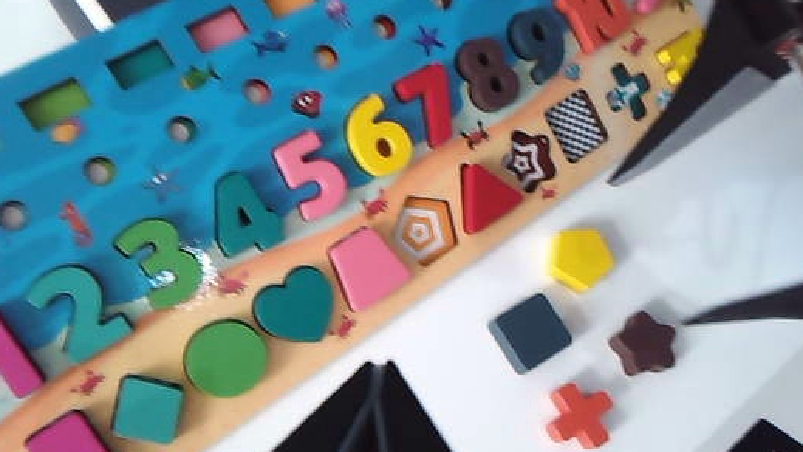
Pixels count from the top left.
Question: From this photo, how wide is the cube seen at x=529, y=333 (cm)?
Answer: ~3.5 centimetres

